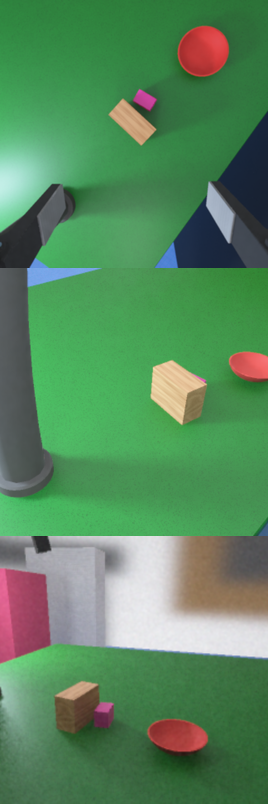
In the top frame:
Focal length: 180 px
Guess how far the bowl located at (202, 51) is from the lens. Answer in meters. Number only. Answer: 0.428
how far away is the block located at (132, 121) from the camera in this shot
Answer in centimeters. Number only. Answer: 38.5
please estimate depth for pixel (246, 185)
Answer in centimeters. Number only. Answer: 75.4
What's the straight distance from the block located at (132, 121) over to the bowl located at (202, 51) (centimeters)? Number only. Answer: 24.3
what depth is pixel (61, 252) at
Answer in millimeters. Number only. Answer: 502
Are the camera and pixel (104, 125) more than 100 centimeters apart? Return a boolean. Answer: False
